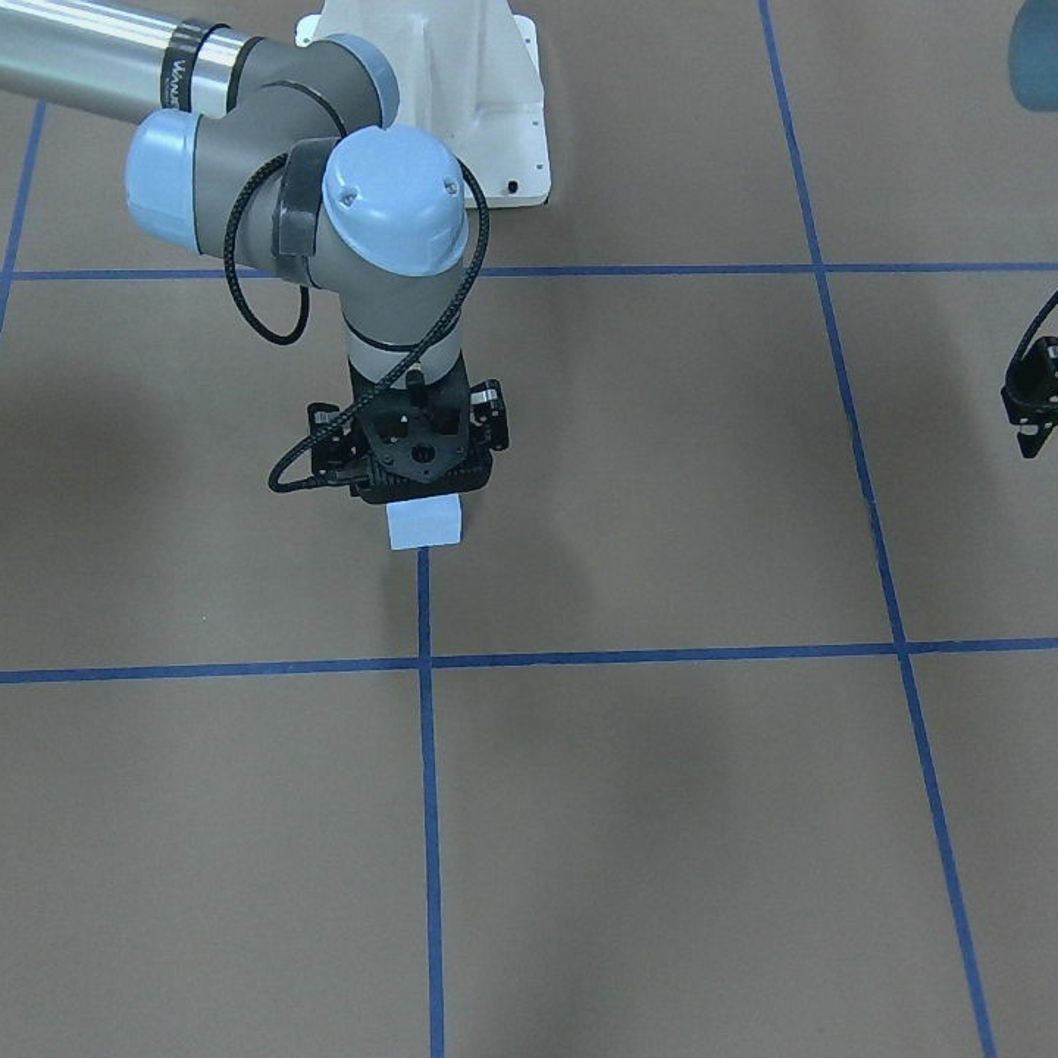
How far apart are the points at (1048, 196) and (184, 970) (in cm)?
111.2
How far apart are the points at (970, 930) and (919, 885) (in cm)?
4.7
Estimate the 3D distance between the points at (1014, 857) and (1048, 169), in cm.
73.7
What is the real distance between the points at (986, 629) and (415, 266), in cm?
61.1
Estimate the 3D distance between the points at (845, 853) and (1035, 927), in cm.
14.8
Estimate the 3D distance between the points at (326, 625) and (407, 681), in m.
0.084
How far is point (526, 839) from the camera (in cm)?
78.1
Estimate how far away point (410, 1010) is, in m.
0.727
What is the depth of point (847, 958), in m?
0.755
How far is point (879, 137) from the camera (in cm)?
110.6
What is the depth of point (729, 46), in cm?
114.6
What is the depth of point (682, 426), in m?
0.940
